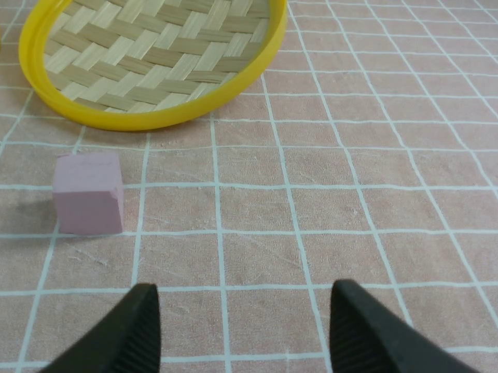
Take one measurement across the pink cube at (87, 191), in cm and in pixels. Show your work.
True size ≈ 4.7 cm
Edge pixels: (86, 153), (90, 234)
Size in pixels = sqrt((90 - 86)^2 + (234 - 153)^2) = 81 px
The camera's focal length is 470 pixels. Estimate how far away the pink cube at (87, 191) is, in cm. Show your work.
Depth = focal length * true size / size in pixels = 470 * 4.7 / 81 = 27.3 cm
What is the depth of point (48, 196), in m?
0.296
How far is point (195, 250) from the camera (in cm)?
27.1
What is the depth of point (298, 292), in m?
0.254
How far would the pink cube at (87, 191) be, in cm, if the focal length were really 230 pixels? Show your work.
Depth = focal length * true size / size in pixels = 230 * 4.7 / 81 = 13.3 cm
